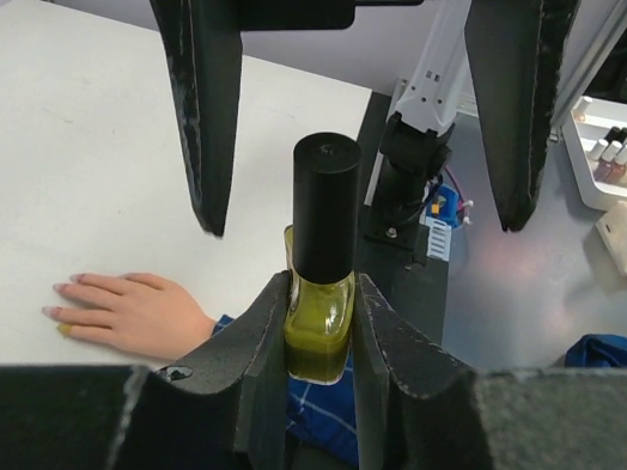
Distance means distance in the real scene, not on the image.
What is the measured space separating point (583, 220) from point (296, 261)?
716 mm

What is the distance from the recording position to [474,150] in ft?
2.55

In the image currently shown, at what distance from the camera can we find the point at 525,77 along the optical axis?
10.3cm

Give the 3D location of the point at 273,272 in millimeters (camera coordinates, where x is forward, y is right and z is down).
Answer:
(577, -49, 45)

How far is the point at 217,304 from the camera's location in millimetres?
540

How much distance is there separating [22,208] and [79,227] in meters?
0.08

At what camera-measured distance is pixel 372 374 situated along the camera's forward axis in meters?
0.09

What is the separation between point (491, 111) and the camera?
0.409ft

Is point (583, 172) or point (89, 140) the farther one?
point (583, 172)

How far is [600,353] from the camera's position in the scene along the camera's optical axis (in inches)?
19.63

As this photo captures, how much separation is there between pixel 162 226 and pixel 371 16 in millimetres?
510

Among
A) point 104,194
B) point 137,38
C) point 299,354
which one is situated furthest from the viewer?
point 137,38

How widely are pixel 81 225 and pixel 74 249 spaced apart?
37 mm

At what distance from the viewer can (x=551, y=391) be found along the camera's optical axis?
0.108 feet

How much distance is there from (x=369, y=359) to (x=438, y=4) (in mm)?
802

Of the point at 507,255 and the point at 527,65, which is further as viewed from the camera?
the point at 507,255

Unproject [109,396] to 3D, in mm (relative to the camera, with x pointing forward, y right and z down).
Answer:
(35, -15, 12)

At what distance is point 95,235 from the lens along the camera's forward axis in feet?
1.89

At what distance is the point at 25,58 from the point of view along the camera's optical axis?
77.5 centimetres

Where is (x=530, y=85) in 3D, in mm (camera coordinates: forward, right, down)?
(103, 49, -33)

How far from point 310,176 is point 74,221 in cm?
57.1

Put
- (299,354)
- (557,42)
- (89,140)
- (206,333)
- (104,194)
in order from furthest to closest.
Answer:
(89,140)
(104,194)
(206,333)
(299,354)
(557,42)
